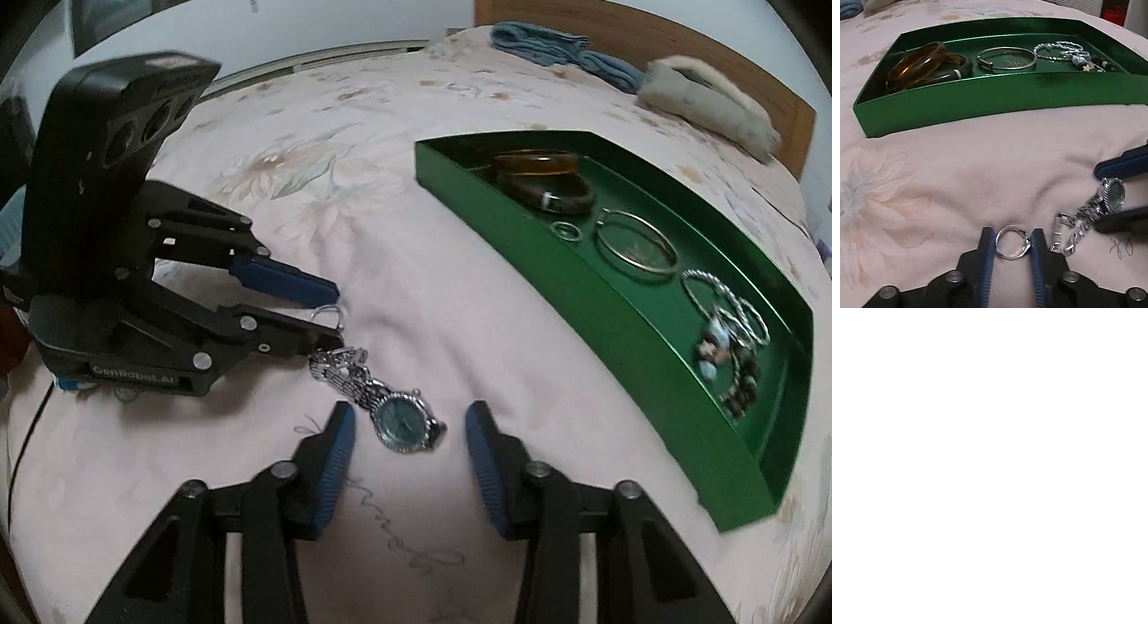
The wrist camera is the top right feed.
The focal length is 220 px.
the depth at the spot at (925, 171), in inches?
5.2 in.
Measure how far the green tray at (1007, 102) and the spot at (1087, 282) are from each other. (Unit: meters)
0.134 m.
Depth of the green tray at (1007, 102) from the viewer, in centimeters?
16.5 cm.
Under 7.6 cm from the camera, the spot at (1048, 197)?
No.
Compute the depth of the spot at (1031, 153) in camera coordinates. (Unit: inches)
5.5 in.
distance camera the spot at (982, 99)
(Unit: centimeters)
15.9 cm.
